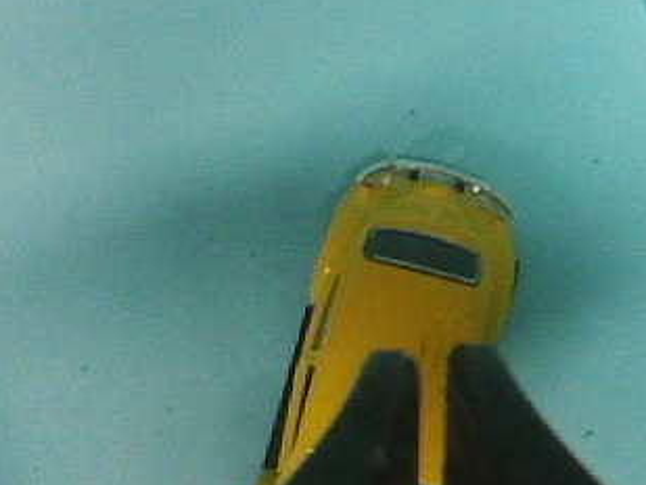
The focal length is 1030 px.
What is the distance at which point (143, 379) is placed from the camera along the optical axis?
25.1 centimetres

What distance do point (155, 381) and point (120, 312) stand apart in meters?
0.018

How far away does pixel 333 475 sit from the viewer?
0.277 feet

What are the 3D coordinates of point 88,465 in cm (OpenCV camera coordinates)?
(-5.3, 5.1, 24.9)

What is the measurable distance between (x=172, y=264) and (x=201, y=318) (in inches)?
0.58

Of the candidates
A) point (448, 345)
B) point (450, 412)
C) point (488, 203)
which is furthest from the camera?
point (488, 203)

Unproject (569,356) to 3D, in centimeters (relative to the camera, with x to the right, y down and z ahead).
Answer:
(6.1, 2.8, 25.0)

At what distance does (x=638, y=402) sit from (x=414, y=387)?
0.530 feet

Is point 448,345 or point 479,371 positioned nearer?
point 479,371

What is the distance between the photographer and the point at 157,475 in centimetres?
24.9

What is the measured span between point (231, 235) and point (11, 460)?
71 millimetres

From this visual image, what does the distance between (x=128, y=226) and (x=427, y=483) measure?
15.5cm

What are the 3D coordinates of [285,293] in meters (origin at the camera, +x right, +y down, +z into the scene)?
(-0.009, 0.012, 0.251)

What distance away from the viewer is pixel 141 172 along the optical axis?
0.254 meters

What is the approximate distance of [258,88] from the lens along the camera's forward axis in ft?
0.839

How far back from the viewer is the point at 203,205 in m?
0.253

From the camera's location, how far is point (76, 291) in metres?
0.252

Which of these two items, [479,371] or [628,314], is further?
[628,314]

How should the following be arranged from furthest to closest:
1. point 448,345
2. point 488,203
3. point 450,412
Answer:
1. point 488,203
2. point 448,345
3. point 450,412

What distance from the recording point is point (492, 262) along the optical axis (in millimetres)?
223

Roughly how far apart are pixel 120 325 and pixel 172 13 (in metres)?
0.077

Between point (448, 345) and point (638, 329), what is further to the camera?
point (638, 329)

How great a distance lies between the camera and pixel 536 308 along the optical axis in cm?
25.1
